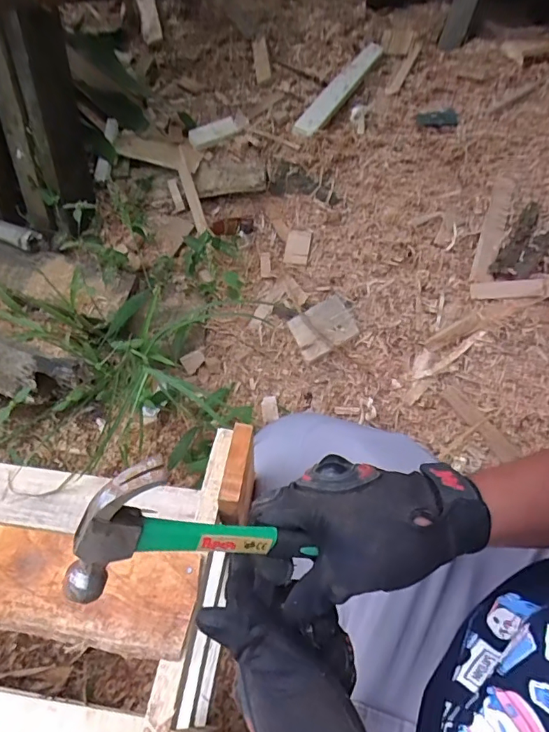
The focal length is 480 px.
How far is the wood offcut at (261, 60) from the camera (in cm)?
108.1
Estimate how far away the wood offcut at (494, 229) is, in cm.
82.2
